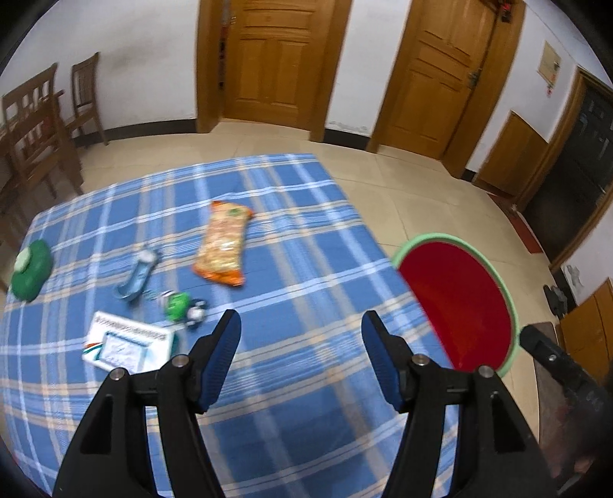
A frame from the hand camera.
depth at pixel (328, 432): 14.3 cm.
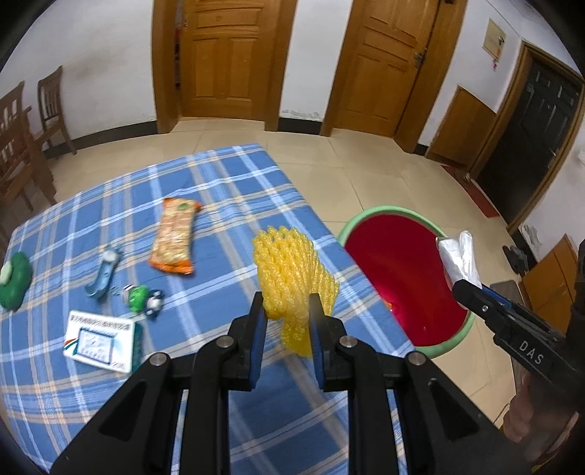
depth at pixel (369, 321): 20.5 cm.
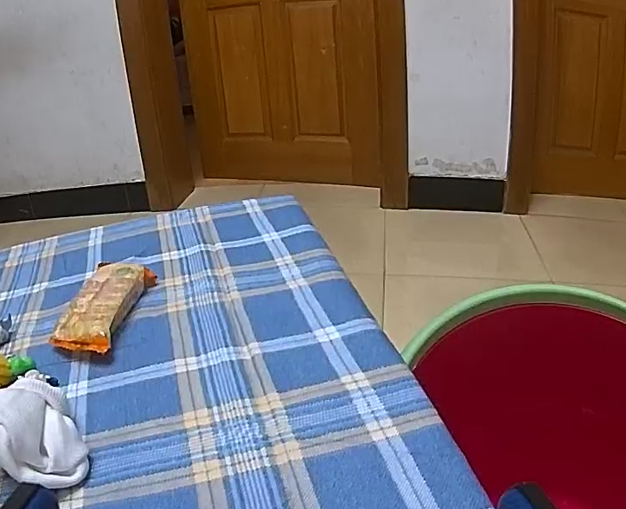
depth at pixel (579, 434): 40.9 cm.
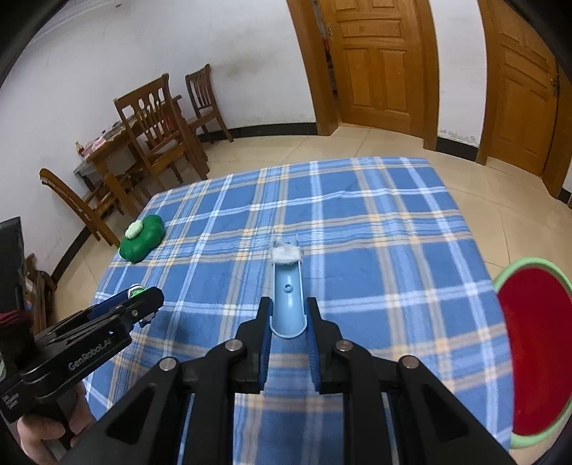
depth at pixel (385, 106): 143.6 cm.
